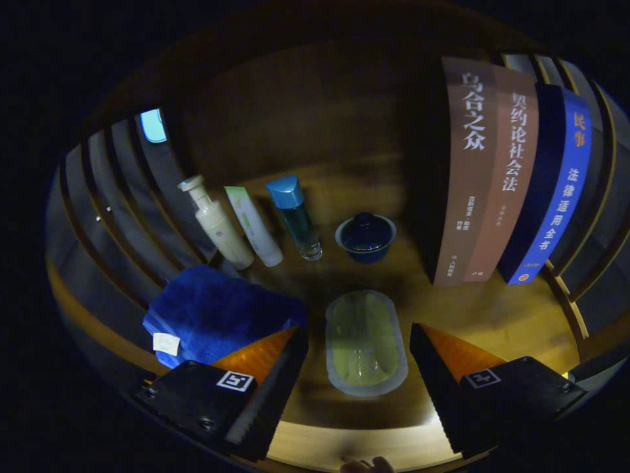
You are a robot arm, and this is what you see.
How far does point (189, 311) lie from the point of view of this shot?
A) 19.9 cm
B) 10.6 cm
A
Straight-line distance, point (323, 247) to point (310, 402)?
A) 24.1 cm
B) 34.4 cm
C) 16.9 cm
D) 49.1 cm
A
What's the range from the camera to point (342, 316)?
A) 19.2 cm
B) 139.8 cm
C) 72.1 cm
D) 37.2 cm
A
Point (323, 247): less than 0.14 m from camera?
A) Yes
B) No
B
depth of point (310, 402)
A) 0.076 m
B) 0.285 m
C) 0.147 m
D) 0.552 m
C
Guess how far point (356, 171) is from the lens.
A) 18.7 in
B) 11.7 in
B
